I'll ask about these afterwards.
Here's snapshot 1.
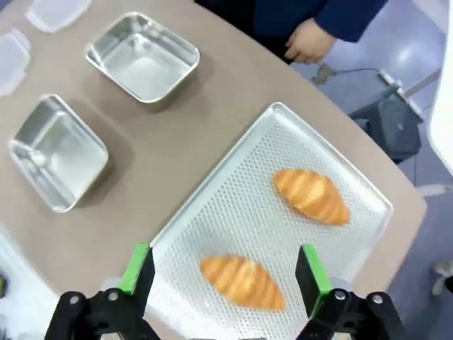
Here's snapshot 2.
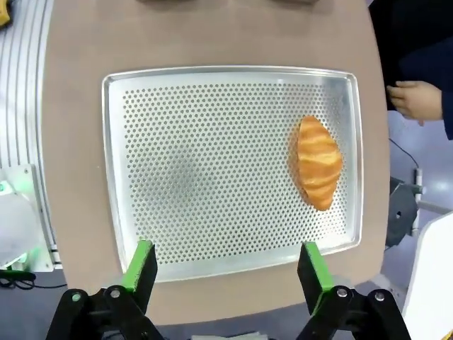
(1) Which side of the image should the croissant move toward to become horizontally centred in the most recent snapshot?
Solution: left
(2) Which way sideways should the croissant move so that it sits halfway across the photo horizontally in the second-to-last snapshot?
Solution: left
